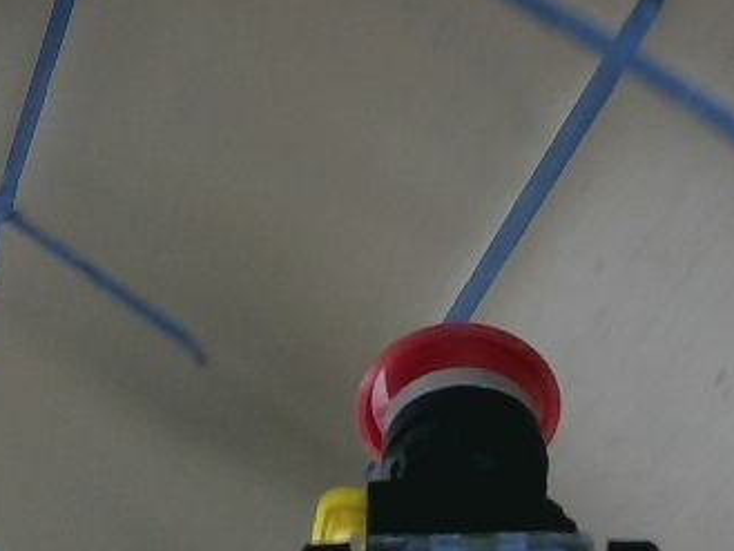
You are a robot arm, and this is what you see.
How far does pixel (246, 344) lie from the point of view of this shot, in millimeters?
536
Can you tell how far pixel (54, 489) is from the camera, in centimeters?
64
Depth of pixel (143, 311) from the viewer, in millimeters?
554
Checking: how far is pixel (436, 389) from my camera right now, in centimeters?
21
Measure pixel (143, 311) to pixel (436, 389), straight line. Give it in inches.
14
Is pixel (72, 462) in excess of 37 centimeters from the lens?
Yes.
